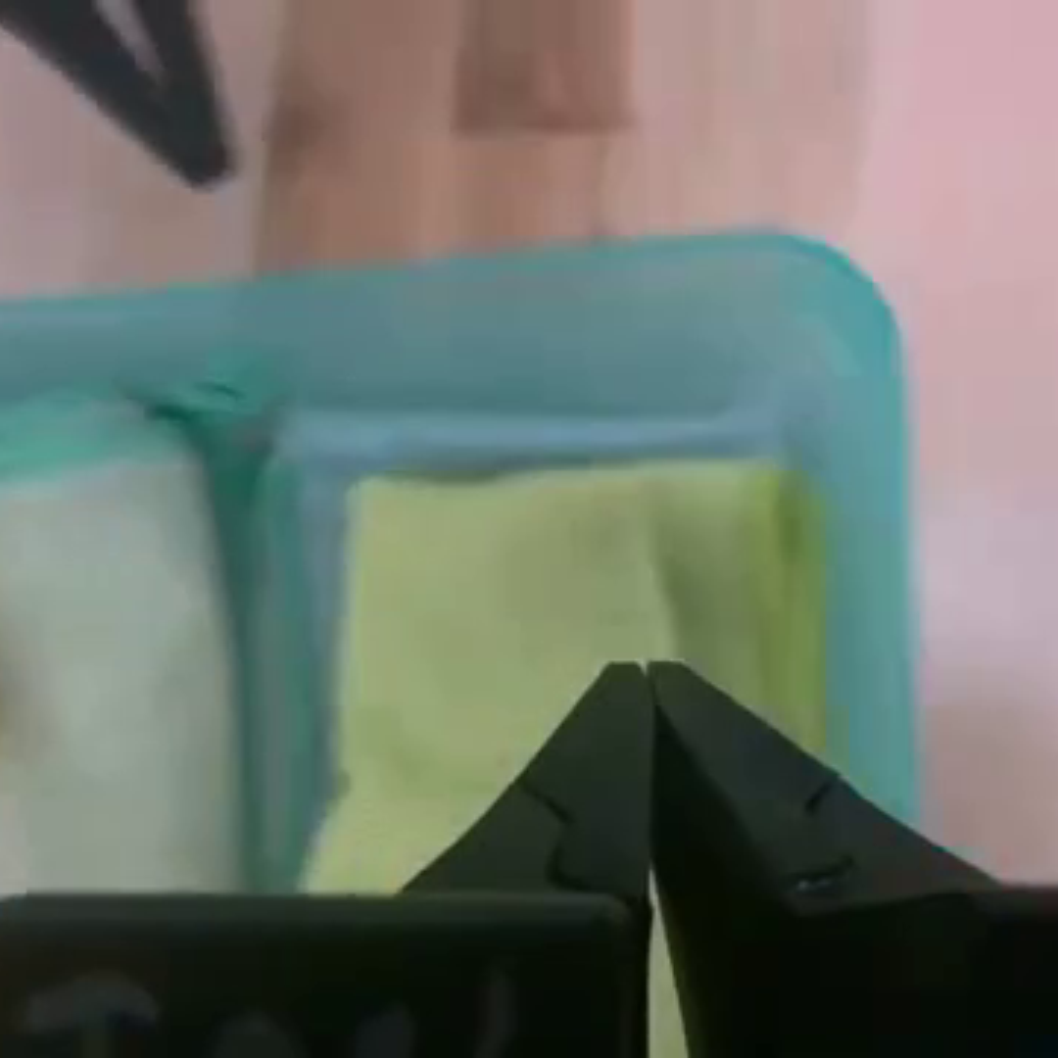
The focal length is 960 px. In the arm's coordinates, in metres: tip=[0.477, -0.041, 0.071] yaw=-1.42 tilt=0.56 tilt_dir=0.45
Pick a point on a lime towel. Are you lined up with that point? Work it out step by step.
Lime towel: pixel (559, 648)
Going straight down, the gripper lands at: (672, 697)
Gap right in the image ≈ -0.018 m
Gap up in the image ≈ 0.008 m
Image right, in the arm's axes = (cos(yaw), sin(yaw)) = (cos(-1.42), sin(-1.42)) = (0.150, -0.989)
Image up, in the arm's axes = (-sin(yaw), cos(yaw)) = (0.989, 0.150)
Move = gap right × image right + gap up × image up = -0.018 × (0.150, -0.989) + 0.008 × (0.989, 0.150) = (0.005, 0.019) m
Goal = tip + move = (0.477, -0.041) + (0.005, 0.019) = (0.482, -0.022) m
Length of the move = √(0.005² + 0.019²) = 0.01965 m
Lined up (within 0.02 m)? 0.01965 < 0.02, so yes
